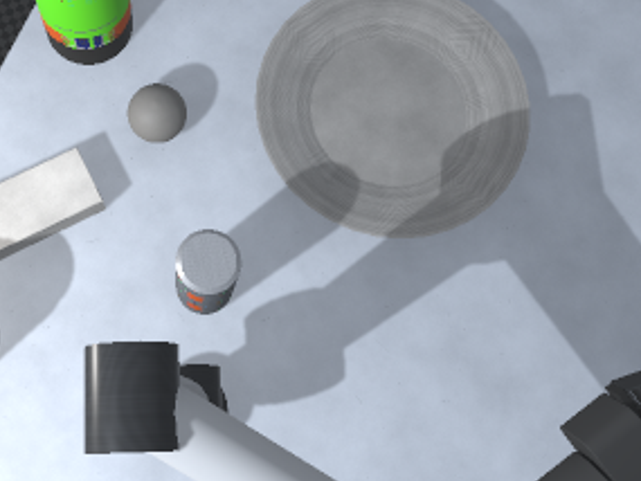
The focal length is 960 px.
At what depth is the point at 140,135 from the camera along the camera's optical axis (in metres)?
0.884

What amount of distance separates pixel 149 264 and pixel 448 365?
0.290 m

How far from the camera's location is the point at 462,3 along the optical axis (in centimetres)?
96.6

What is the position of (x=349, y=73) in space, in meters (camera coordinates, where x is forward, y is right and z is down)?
(0.955, 0.029, -0.167)

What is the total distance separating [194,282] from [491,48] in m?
0.404

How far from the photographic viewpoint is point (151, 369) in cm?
55.6

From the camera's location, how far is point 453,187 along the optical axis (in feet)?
3.079

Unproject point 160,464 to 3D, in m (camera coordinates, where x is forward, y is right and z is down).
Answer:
(0.859, -0.142, 0.198)

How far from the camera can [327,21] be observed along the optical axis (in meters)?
0.952

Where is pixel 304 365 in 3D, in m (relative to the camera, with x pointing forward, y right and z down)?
(0.895, -0.015, 0.113)

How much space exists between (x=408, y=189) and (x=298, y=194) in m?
0.110

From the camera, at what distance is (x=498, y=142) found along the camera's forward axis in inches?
37.40

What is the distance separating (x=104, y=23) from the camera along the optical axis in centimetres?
84.5

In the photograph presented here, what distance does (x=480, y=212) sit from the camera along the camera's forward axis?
92.3 centimetres

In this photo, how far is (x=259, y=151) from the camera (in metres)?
0.930
